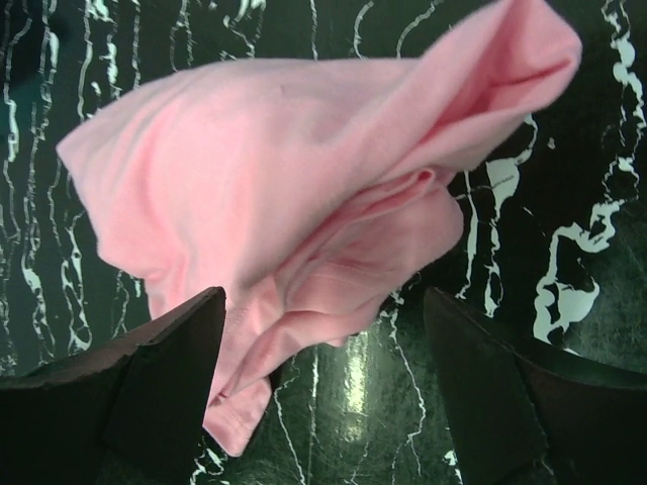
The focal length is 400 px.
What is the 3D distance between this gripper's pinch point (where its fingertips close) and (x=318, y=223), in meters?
0.029

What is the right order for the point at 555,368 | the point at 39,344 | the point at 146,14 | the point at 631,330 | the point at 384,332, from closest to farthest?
the point at 555,368 → the point at 631,330 → the point at 384,332 → the point at 146,14 → the point at 39,344

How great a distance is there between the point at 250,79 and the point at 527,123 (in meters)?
0.123

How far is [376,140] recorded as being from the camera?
0.125 m

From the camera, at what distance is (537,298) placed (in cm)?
17.2

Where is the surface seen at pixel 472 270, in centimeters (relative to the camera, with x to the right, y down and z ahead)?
(6.7, 1.1, 18.3)

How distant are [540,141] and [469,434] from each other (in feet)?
0.420

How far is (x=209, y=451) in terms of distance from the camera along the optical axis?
253 millimetres

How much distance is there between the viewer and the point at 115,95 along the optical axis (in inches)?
11.05

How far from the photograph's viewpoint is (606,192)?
0.527 ft

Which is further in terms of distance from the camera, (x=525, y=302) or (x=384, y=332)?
(x=384, y=332)

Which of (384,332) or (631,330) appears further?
(384,332)

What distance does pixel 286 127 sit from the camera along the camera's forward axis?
14.8 centimetres

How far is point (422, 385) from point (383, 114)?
0.134 m

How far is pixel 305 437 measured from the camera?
0.223m

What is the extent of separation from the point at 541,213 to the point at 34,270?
1.231 feet

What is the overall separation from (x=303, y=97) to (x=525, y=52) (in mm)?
77

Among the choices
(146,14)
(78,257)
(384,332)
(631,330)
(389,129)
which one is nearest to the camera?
(389,129)

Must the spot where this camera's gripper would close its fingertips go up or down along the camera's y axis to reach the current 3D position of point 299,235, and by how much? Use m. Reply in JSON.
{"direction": "up", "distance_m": 0.023}

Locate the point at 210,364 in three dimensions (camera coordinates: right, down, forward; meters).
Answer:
(-0.039, 0.039, 0.132)

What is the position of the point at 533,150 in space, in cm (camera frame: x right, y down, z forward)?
(9.0, -4.2, 17.1)

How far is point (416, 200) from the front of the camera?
145 mm

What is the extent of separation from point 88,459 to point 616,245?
0.187 meters

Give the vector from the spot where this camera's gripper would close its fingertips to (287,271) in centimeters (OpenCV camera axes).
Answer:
(-1.4, -1.0, 1.0)

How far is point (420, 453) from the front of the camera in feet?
0.643

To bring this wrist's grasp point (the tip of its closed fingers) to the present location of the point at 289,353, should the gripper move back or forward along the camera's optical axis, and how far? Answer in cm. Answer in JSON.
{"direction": "forward", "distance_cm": 5.4}

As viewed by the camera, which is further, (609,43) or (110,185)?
(110,185)
